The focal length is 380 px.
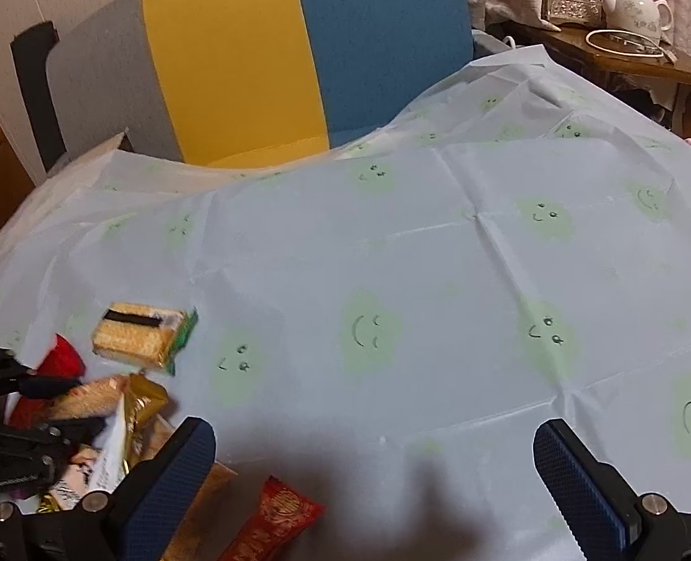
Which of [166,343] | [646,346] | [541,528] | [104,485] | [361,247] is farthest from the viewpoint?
[361,247]

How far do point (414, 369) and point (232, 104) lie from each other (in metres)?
0.825

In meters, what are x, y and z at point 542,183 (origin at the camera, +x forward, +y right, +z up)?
(0.331, 0.189, 0.098)

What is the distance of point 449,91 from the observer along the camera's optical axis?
0.695 metres

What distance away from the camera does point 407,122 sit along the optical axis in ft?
2.380

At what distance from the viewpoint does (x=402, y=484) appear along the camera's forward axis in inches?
7.33

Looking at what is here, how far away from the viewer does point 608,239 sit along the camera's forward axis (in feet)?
0.886

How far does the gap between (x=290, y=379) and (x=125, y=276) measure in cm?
23.2

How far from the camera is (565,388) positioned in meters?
0.201

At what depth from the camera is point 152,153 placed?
0.881m

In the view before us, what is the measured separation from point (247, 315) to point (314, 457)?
4.97 inches

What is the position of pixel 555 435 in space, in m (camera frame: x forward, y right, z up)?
(0.088, 0.058, -0.042)

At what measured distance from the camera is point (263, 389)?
0.244 metres

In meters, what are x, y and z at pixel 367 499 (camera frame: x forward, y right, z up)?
(0.184, 0.011, -0.119)

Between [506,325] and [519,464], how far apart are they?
0.311 feet

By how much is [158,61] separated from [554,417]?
1.011 m

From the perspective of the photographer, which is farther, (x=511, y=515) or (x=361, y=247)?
(x=361, y=247)

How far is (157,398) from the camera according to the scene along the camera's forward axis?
218mm

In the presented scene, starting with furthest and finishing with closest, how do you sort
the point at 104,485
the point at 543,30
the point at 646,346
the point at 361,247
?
the point at 543,30
the point at 361,247
the point at 646,346
the point at 104,485

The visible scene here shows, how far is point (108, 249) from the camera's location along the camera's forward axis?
39.7 centimetres

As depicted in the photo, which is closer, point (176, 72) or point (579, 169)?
point (579, 169)

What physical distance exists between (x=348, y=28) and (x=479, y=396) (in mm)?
819

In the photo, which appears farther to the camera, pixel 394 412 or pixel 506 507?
pixel 394 412
